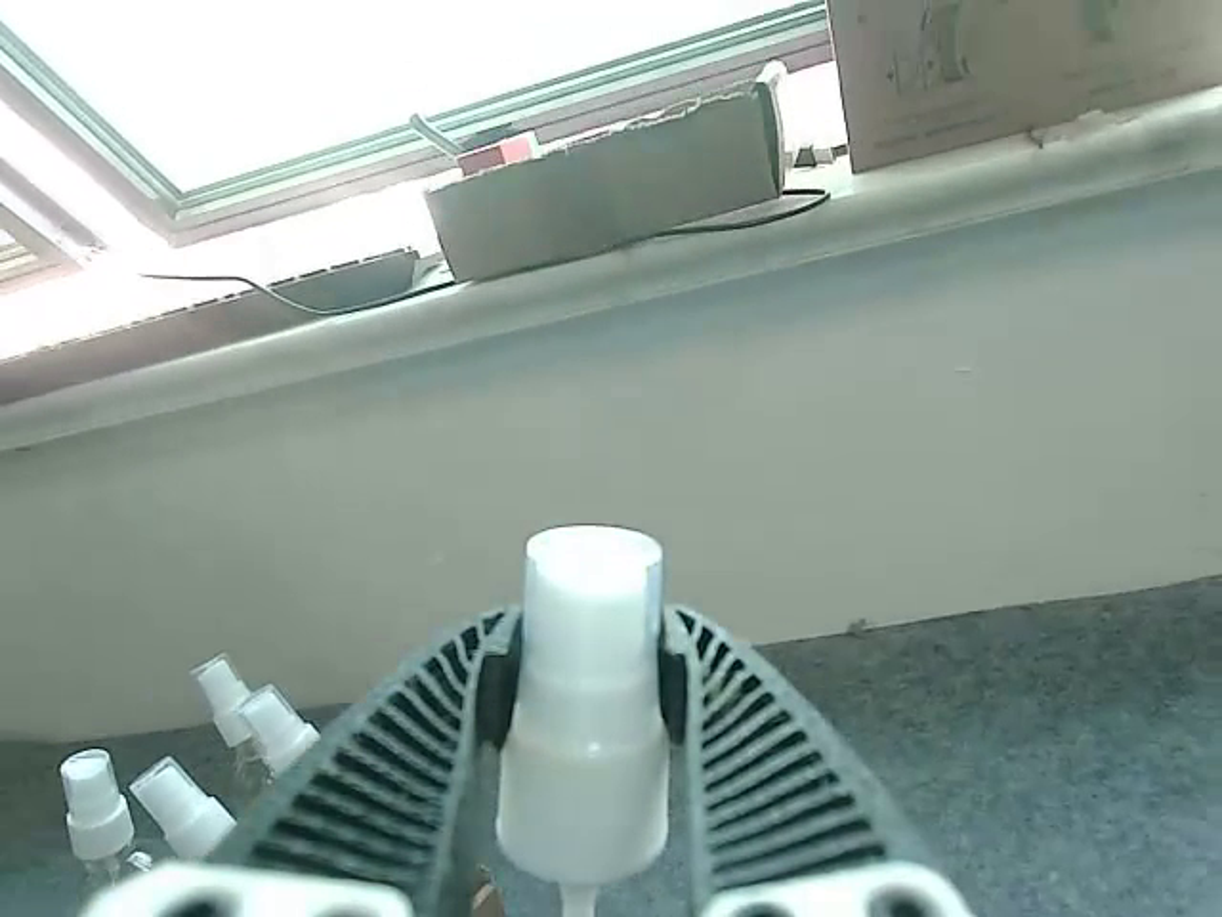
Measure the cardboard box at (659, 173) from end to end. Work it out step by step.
Physical size ≈ 18.2 cm
Endpoints: (445, 252), (779, 129)
Size in the image = √((779 - 445)² + (252 - 129)²) = 356 px
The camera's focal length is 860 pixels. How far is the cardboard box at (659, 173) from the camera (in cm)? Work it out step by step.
Distance from the camera = focal length × physical size / size in the image = 860 × 18.2 / 356 = 44.0 cm
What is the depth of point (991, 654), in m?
0.475
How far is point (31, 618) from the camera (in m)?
0.645
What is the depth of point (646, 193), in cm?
41.3
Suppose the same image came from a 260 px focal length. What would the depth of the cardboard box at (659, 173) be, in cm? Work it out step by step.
Distance from the camera = focal length × physical size / size in the image = 260 × 18.2 / 356 = 13.3 cm
